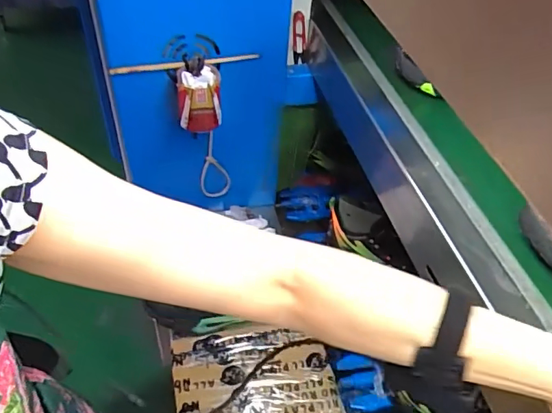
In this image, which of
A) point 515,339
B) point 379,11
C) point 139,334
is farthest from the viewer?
point 139,334

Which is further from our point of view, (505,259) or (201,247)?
(505,259)

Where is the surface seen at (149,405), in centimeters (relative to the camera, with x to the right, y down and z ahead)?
(-34.0, 53.6, 132.7)

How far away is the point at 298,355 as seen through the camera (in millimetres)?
787

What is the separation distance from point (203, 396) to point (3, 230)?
55.5cm

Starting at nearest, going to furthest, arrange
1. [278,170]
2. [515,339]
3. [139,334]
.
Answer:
[515,339] < [278,170] < [139,334]

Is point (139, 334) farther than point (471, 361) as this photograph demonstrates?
Yes

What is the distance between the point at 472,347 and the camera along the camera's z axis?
33.9cm

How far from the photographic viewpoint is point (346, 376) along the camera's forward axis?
81.6cm

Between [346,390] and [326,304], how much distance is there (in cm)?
50.4

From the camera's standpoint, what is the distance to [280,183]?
108.3 centimetres

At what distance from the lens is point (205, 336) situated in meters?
0.802

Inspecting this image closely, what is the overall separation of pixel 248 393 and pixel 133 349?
74.3 cm

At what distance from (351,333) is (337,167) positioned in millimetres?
773

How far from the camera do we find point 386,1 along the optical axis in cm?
81.2

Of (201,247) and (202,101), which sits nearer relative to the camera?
(201,247)

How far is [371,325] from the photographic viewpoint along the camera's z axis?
0.358 m

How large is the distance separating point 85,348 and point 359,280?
1.214 meters

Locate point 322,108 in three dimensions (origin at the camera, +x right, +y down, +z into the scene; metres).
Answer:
(0.086, -0.183, 0.926)

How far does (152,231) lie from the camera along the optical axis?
346 millimetres

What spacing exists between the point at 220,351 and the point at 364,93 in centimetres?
45.5

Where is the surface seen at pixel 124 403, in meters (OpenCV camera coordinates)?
(-0.407, 0.528, 1.325)

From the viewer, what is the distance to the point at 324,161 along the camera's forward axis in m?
1.116
